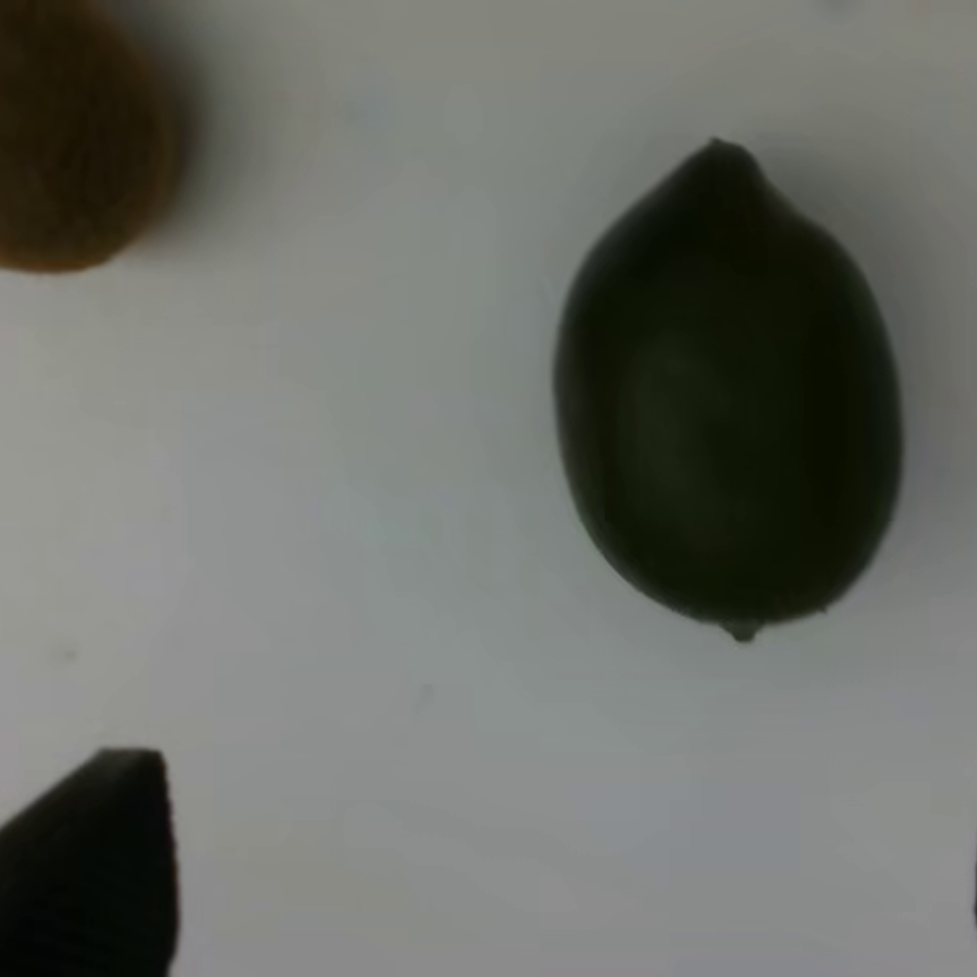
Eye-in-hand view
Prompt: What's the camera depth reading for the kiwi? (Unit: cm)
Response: Approximately 21.7 cm.

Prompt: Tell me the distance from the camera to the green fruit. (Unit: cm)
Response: Approximately 19.8 cm.

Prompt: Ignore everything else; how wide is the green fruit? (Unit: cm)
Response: Approximately 7.1 cm.

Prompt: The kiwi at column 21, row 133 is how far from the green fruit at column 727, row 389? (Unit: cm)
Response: Approximately 13.0 cm.

